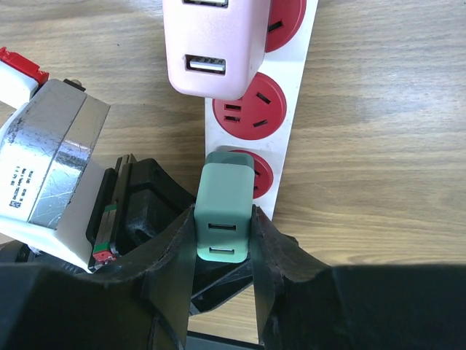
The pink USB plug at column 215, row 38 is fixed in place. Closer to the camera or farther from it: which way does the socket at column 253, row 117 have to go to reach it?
closer
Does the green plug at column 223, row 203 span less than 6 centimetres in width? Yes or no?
Yes
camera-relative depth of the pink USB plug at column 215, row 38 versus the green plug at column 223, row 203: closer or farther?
closer
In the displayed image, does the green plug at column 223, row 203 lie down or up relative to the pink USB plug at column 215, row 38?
down
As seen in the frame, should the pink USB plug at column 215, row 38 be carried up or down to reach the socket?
down
